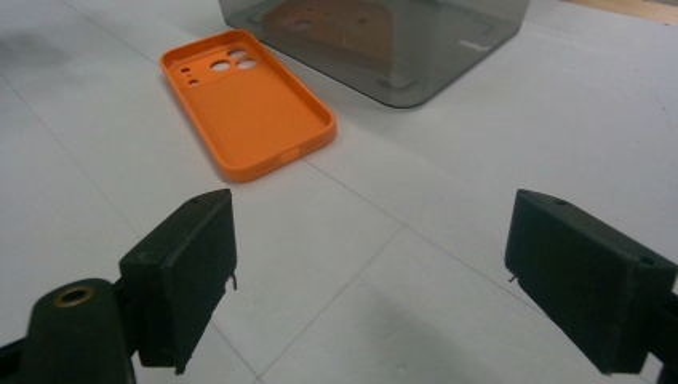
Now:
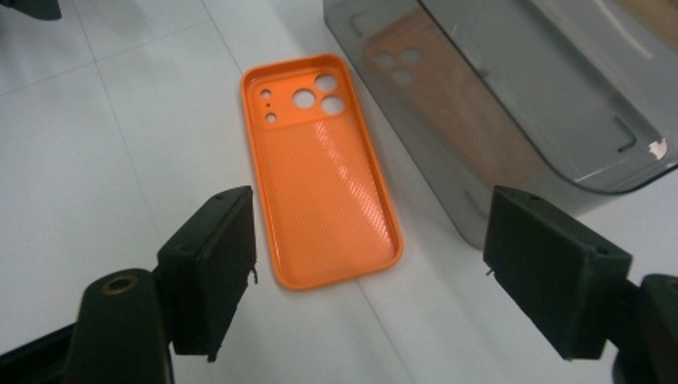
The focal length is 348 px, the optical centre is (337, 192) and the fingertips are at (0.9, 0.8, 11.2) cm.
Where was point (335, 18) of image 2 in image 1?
[235, 21]
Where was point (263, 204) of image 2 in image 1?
[199, 130]
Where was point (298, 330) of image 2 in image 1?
[256, 208]
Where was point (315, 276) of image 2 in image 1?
[256, 157]
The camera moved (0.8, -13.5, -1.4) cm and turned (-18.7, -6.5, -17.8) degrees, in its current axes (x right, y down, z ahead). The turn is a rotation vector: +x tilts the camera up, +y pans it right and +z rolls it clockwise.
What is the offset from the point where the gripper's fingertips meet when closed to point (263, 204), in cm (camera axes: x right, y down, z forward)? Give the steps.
In image 1: (199, 130)
Lens distortion: small
With the camera's turn undone = (199, 130) rotated by (18.7, 6.5, 17.8) degrees = (273, -32)
Shift in y = -32 - 204 = -236 px
Pixels from centre = -32 - 192 = -224 px
Depth = (focal length * move down - pixels from centre * move ahead) / shift = (348 * (-13.5) - (-224) * (-1.4)) / (-236) = (-4698 - 313.6) / (-236) = -5011.6 / (-236) = 21.2 cm
Right of the camera = (x - centre x) * depth / focal length = (263 - 337) * 21.2 / 348 = -4.5 cm
Down from the camera = (y - centre y) * depth / focal length = (204 - 192) * 21.2 / 348 = 0.7 cm
Offset = (right, down, depth) - fingertips = (-4.5, 0.7, 21.2) - (0.9, 0.8, 11.2) = (-5.4, -0.1, 10.0) cm
Between the fingers? no
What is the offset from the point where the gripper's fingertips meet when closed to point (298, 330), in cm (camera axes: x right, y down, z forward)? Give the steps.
In image 1: (256, 208)
Lens distortion: small
With the camera's turn undone = (256, 208) rotated by (18.7, 6.5, 17.8) degrees = (310, 74)
Shift in y = 74 - 330 = -256 px
Pixels from centre = 74 - 192 = -118 px
Depth = (focal length * move down - pixels from centre * move ahead) / shift = (348 * (-13.5) - (-118) * (-1.4)) / (-256) = (-4698 - 165.2) / (-256) = -4863.2 / (-256) = 19.0 cm
Right of the camera = (x - centre x) * depth / focal length = (298 - 337) * 19.0 / 348 = -2.1 cm
Down from the camera = (y - centre y) * depth / focal length = (330 - 192) * 19.0 / 348 = 7.5 cm
Offset = (right, down, depth) - fingertips = (-2.1, 7.5, 19.0) - (0.9, 0.8, 11.2) = (-3.0, 6.7, 7.8) cm
Between the fingers? no
